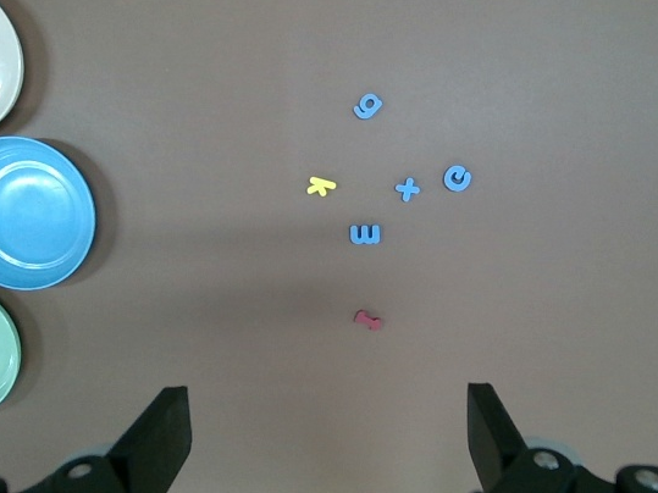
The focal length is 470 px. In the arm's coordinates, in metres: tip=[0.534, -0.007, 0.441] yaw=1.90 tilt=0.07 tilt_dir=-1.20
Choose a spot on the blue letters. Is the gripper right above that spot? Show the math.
Blue letters: at (366, 234)
Where the gripper would land: (371, 227)
Error right in the image ≈ -0.005 m
Error up in the image ≈ -0.010 m
Image right, in the arm's axes = (cos(yaw), sin(yaw)) = (cos(1.90), sin(1.90)) = (-0.323, 0.946)
Image up, in the arm's axes = (-sin(yaw), cos(yaw)) = (-0.946, -0.323)
Move = error right × image right + error up × image up = -0.005 × (-0.323, 0.946) + (-0.010) × (-0.946, -0.323) = (0.011, -0.001) m
Goal = tip + move = (0.534, -0.007) + (0.011, -0.001) = (0.545, -0.008) m
Distance to move = √(0.011² + (-0.001)²) = 0.011 m
Lined up (within 0.02 m)? 0.011 < 0.02, so yes
